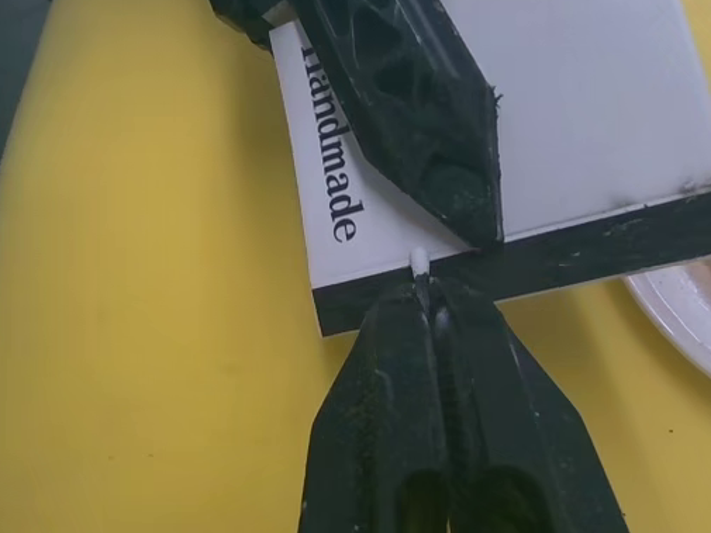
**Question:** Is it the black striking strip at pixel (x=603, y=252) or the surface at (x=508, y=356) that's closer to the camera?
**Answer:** The surface at (x=508, y=356)

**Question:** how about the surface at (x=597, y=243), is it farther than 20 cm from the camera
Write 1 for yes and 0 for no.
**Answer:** 0

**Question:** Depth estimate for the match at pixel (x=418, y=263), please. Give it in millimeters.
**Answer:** 108 mm

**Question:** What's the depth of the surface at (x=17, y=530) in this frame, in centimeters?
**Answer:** 11.4 cm

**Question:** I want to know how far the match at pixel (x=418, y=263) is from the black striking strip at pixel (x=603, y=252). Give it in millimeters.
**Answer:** 34 mm

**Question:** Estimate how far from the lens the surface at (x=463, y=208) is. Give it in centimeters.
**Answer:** 10.5 cm

